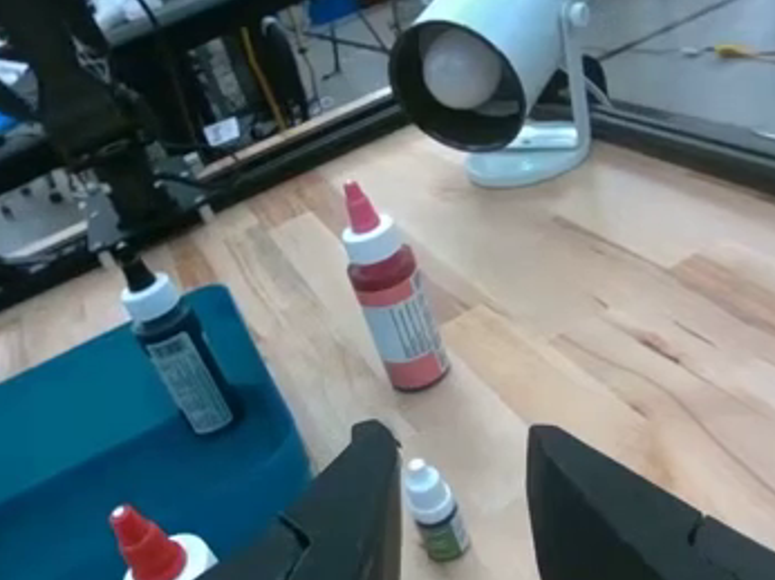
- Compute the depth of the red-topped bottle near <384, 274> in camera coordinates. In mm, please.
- About 361 mm.
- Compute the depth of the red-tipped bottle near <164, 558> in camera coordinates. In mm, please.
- About 203 mm.
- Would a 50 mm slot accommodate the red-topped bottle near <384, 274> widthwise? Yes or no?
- Yes.
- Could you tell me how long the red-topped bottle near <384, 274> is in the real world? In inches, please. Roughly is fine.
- About 5 in.
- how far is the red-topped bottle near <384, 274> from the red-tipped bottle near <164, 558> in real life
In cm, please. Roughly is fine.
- About 19 cm.
